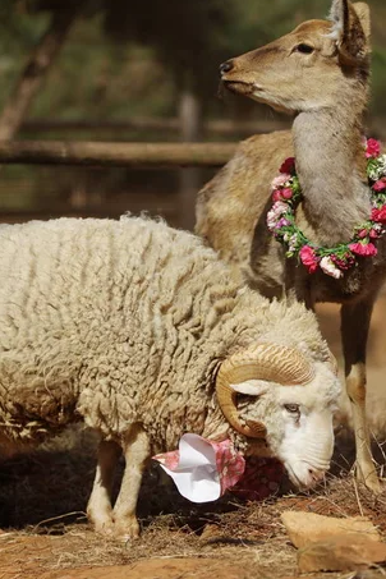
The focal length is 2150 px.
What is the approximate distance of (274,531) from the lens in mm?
9222

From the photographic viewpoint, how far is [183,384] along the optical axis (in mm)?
9511

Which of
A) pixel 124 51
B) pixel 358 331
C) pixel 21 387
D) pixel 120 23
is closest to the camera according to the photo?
pixel 21 387

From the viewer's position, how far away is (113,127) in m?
25.0

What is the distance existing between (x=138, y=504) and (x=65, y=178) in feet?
54.5

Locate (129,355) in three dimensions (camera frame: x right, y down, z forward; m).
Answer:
(-0.28, 0.29, 9.38)

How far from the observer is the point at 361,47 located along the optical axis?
10500mm

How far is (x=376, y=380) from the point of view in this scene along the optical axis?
16.9 meters

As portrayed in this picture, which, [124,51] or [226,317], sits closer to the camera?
[226,317]

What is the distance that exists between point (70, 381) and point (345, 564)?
2.29 meters

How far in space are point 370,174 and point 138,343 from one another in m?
1.73

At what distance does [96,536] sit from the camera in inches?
384

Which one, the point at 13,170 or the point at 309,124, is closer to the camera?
the point at 309,124

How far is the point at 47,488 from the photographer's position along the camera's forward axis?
37.2ft

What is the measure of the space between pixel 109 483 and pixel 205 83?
1300 cm

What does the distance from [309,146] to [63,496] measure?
2315 millimetres

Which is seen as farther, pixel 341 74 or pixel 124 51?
pixel 124 51

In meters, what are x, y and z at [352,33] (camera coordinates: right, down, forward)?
(0.77, -1.23, 10.32)

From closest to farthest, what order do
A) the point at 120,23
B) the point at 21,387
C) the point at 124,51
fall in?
the point at 21,387 < the point at 120,23 < the point at 124,51

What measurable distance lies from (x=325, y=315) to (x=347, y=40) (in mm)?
16373

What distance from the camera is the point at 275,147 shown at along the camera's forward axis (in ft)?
39.8

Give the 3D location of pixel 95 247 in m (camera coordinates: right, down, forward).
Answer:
(-0.45, -0.19, 9.81)

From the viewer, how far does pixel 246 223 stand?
38.7ft
